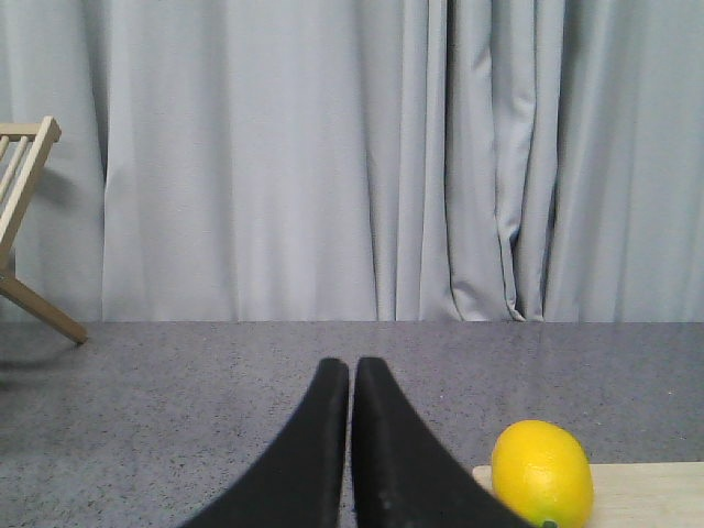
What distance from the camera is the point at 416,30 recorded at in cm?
65.5

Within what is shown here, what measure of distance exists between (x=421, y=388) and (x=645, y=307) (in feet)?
1.315

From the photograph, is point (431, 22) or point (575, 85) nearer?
point (431, 22)

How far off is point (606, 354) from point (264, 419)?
0.426 meters

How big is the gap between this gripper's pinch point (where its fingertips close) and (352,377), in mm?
378

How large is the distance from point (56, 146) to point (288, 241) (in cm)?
31.0

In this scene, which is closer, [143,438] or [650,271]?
[143,438]

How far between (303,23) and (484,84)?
0.233 metres

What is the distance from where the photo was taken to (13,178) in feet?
1.989

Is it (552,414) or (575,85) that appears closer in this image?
(552,414)

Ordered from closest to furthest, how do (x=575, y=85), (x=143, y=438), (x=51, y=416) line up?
(x=143, y=438), (x=51, y=416), (x=575, y=85)

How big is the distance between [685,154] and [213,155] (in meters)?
0.617

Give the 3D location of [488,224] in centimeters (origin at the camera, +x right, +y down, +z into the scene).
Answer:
(17.9, -2.2, 71.2)

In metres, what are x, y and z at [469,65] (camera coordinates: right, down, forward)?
(0.141, -0.213, 0.657)

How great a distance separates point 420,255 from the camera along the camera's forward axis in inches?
28.95

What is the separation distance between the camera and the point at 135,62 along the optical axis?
26.04 inches

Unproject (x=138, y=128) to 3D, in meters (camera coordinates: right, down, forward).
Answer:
(-0.269, -0.143, 0.685)

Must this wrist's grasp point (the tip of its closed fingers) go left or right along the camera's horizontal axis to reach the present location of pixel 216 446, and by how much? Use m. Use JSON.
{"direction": "left", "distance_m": 0.122}

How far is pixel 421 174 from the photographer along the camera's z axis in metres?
0.702

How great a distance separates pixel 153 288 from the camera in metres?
0.742

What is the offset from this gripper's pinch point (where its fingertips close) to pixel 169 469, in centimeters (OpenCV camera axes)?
(-15.3, 15.8, 34.3)

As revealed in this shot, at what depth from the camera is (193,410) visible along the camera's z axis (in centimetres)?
54.4

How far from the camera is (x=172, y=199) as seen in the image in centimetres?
71.1

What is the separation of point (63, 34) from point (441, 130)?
47.0 cm

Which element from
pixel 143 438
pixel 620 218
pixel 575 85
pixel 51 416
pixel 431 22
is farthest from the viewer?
pixel 620 218

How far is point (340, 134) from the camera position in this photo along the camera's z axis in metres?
0.697

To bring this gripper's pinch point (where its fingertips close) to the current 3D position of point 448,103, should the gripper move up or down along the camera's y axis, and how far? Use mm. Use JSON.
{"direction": "up", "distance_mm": 208}
